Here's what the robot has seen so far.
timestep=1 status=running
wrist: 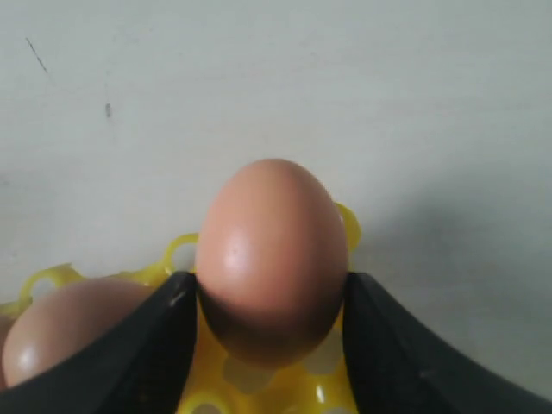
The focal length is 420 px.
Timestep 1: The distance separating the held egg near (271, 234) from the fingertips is three centimetres.
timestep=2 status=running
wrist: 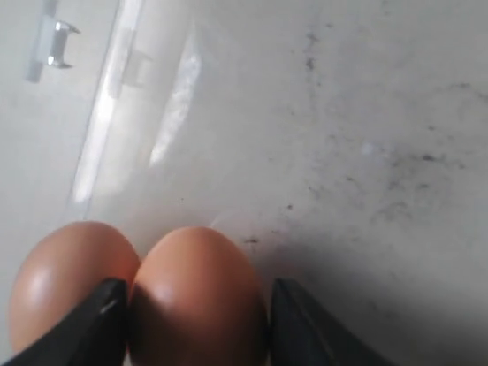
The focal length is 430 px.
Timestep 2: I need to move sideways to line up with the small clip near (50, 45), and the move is six centimetres to the left.
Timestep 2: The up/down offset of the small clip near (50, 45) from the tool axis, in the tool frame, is seven centimetres up.
